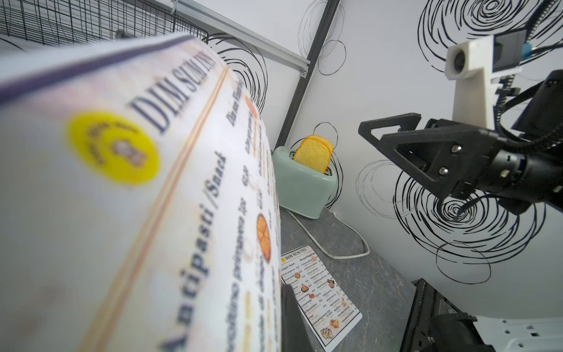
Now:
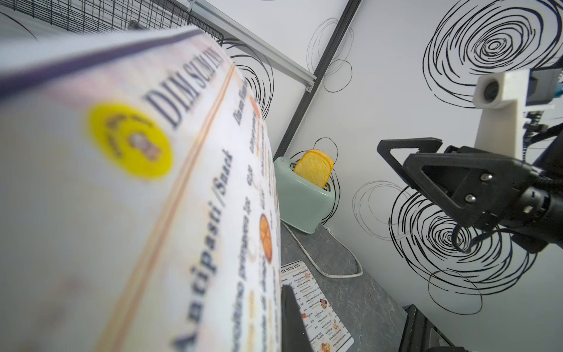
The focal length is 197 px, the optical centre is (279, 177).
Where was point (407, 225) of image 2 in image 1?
[412, 201]
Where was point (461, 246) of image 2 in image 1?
[467, 217]
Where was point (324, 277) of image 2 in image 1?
[331, 259]
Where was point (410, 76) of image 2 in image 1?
[405, 49]
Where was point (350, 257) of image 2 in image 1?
[356, 237]
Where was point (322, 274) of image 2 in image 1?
[328, 256]
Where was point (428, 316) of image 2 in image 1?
[437, 288]
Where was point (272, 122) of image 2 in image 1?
[269, 111]
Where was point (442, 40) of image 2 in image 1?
[437, 6]
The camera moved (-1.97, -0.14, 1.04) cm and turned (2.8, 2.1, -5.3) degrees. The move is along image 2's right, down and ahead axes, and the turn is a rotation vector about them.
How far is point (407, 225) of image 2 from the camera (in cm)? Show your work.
Match in image 1: (412, 201)
Lens distortion: small
Corrected for the turn = (412, 201) rotated by (-2.8, -2.1, 5.3) degrees = (400, 222)
Parallax in x = 400 − 407 = -7 px, too small to triangulate
Depth by eye ≈ 64.7 cm
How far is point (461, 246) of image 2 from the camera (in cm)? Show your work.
Match in image 1: (467, 217)
Lens distortion: small
Corrected for the turn = (467, 217) rotated by (-2.8, -2.1, 5.3) degrees = (451, 242)
Parallax in x = 451 − 461 = -10 px
Pixels from centre = 451 − 279 = 172 px
Depth = (focal length × move right − pixels from centre × move ahead) ÷ parallax = (197 × (-1.97) − 172 × 1.04) ÷ (-10) = (-388.09 − 178.88) ÷ (-10) = -566.97 ÷ (-10) = 56.7 cm
